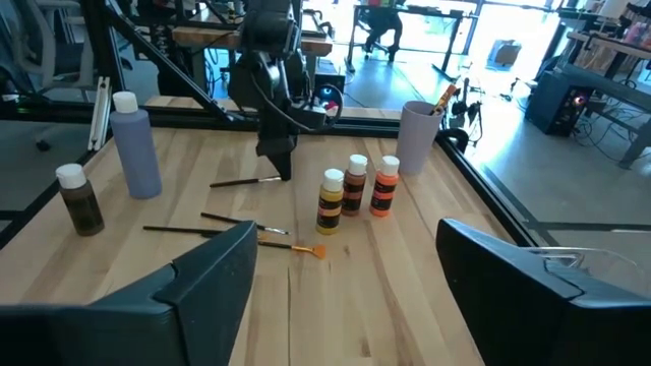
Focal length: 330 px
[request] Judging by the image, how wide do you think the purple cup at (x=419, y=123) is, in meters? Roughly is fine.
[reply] Roughly 0.06 m.
